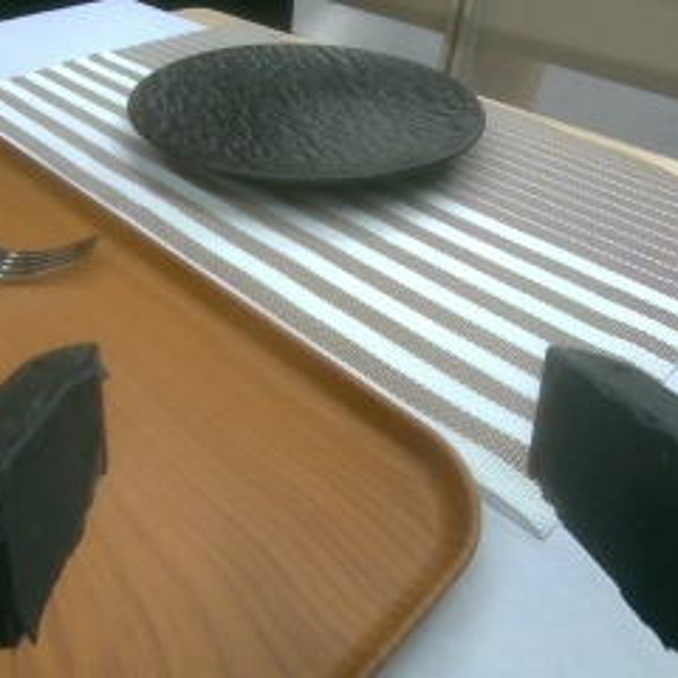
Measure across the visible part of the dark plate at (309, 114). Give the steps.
Actual size ≈ 20.1 cm
Edges: (131, 114), (481, 114)
Apparent size = 481 - 131 = 350 px
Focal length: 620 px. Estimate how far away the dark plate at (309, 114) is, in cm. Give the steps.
Depth = focal length · actual size / apparent size = 620 · 20.1 / 350 = 35.6 cm
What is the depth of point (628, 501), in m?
0.078
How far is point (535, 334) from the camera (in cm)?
24.6
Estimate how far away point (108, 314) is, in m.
0.245
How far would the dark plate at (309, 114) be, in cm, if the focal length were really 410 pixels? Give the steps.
Depth = focal length · actual size / apparent size = 410 · 20.1 / 350 = 23.5 cm
